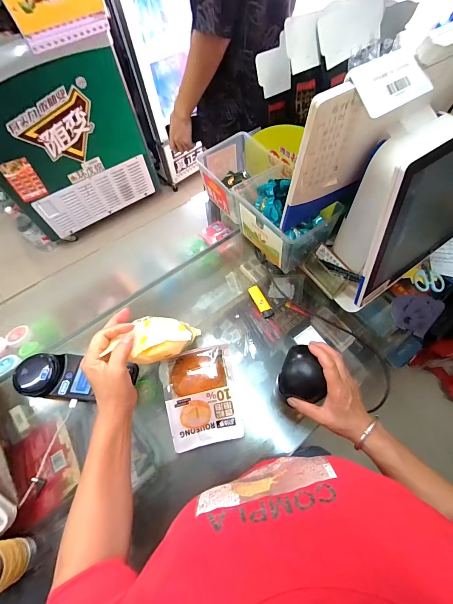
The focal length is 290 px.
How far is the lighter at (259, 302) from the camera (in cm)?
62.4
